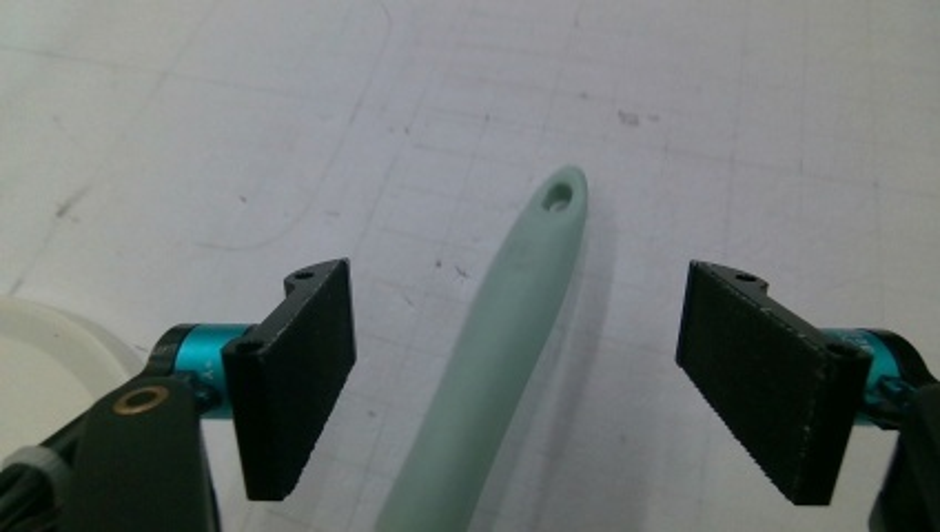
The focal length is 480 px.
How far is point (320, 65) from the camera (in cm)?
21.8
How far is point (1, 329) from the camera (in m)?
0.17
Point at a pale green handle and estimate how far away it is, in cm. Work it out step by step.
Position in the image: (517, 304)
Edges: (459, 341), (530, 372)
Size in pixels = √((530 - 459)² + (372 - 341)²) = 77 px
Actual size ≈ 2.5 cm
Depth = focal length × actual size / size in pixels = 480 × 2.5 / 77 = 15.6 cm
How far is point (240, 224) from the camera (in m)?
0.19
